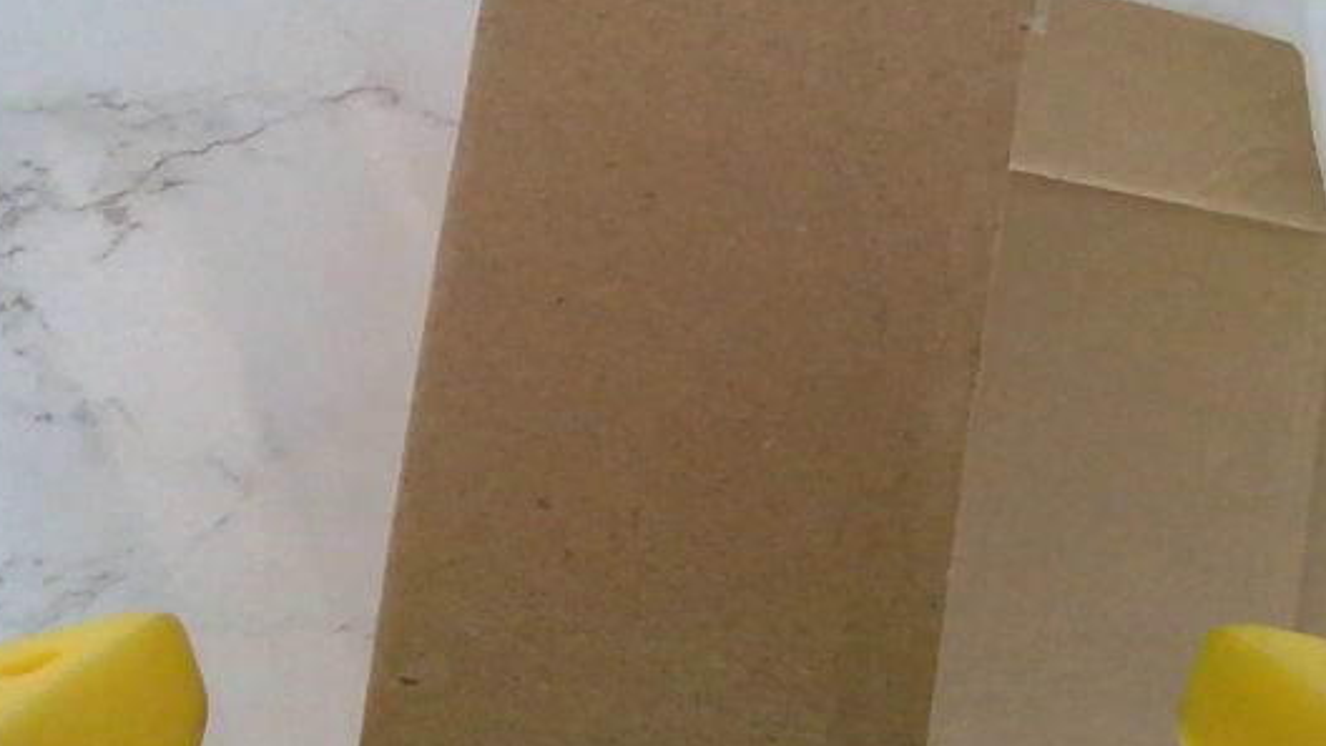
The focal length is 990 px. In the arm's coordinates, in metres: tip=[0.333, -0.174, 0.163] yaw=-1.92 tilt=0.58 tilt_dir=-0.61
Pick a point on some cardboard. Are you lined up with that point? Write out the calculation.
Cardboard: at (1229, 398)
Going straight down, the gripper lands at: (594, 512)
Offset right in the image ≈ 0.173 m
Offset up in the image ≈ 0.030 m
Image right, in the arm's axes = (cos(yaw), sin(yaw)) = (cos(-1.92), sin(-1.92)) = (-0.342, -0.940)
Image up, in the arm's axes = (-sin(yaw), cos(yaw)) = (0.940, -0.342)
Move = offset right × image right + offset up × image up = 0.173 × (-0.342, -0.940) + 0.030 × (0.940, -0.342) = (-0.031, -0.173) m
Goal = tip + move = (0.333, -0.174) + (-0.031, -0.173) = (0.302, -0.347) m
Length of the move = √((-0.031)² + (-0.173)²) = 0.176 m
Lined up (within 0.02 m)? 0.176 ≥ 0.02, so no
